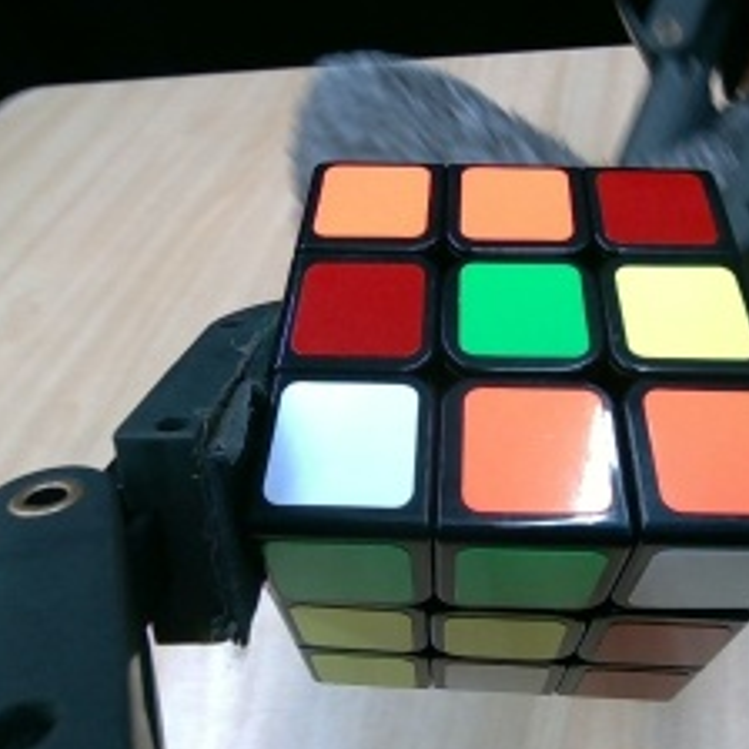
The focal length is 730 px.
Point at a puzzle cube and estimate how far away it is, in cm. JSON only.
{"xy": [523, 399], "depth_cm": 8.6}
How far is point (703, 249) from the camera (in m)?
0.100
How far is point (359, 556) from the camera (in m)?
0.080
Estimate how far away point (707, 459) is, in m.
0.081
